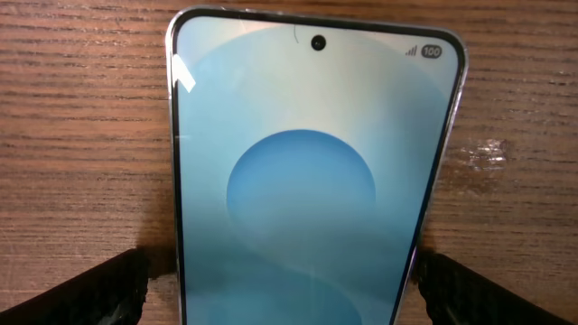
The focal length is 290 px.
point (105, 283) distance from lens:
74 mm
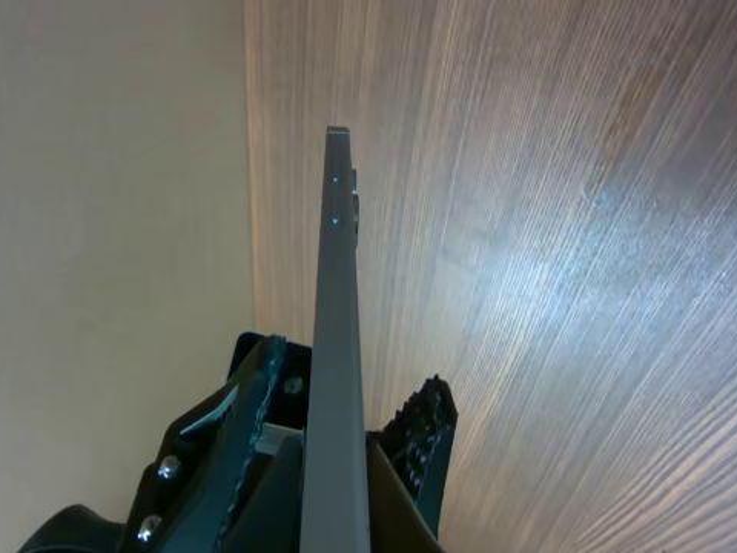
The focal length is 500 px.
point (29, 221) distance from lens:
437 mm
